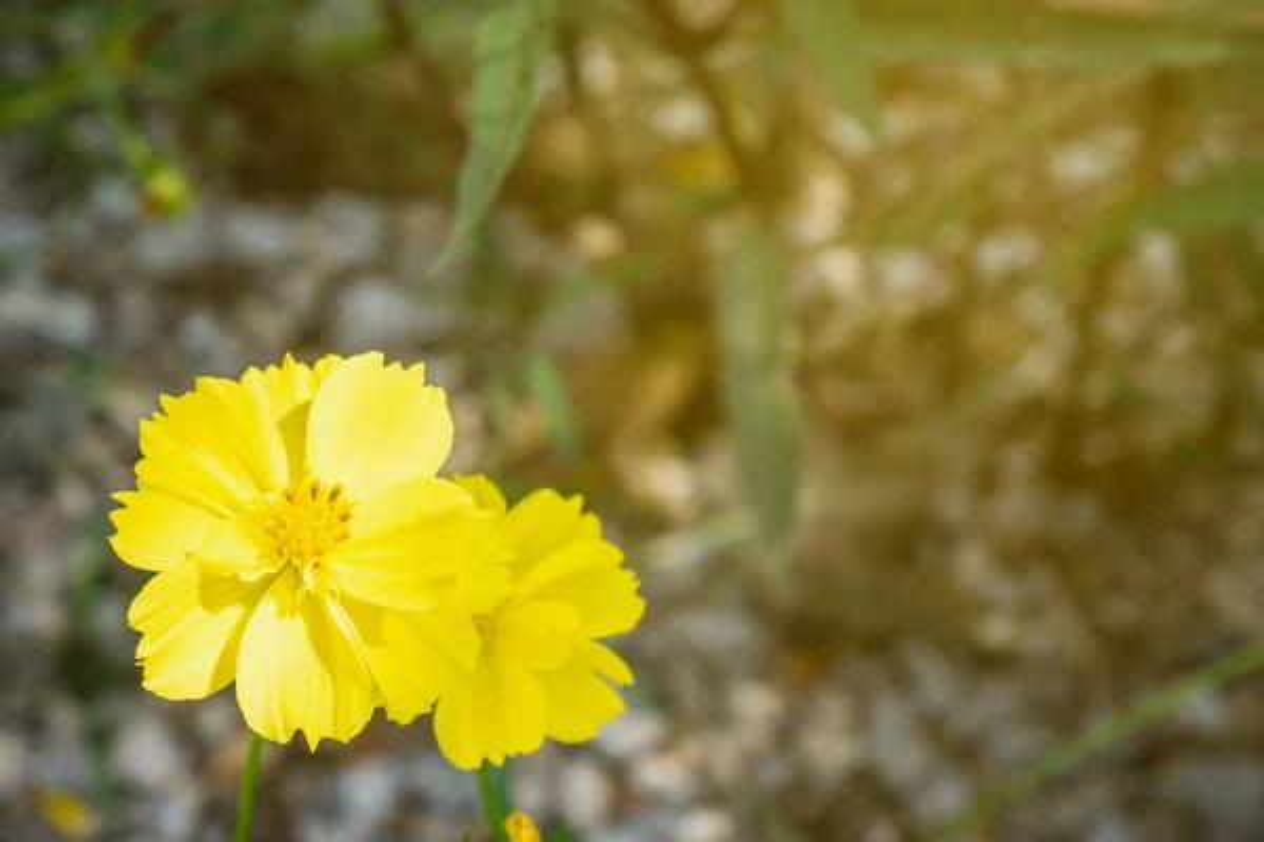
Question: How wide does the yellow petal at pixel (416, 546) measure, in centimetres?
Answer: 2.2 cm

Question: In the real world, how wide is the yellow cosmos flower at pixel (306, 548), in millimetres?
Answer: 51 mm

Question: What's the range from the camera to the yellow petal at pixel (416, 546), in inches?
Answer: 12.6 in

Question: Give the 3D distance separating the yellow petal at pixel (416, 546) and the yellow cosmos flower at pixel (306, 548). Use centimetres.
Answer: 2.0 cm

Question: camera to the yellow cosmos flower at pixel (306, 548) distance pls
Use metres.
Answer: 0.331 m

